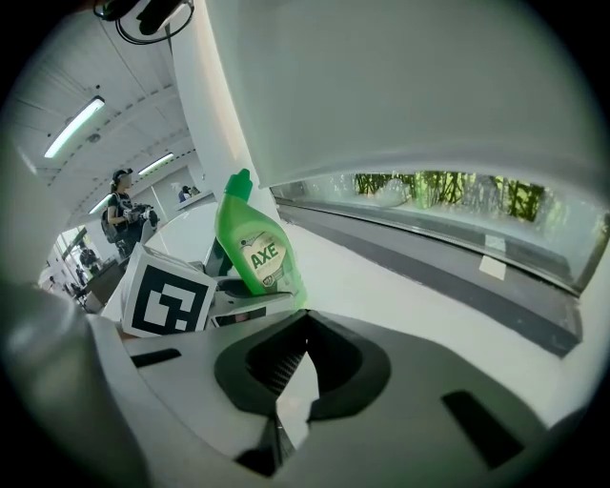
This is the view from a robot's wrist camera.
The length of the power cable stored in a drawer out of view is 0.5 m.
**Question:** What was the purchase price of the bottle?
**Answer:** The photo does not show what the bottle cost, so its price cannot be determined.

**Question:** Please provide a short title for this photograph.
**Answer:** Gripper View Beside a Window

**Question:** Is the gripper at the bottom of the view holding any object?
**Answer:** The gripper does not appear to be holding any object.

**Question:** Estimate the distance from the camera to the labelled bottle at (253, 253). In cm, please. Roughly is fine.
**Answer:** 17 cm

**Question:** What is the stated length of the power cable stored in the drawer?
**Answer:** 0.5 m

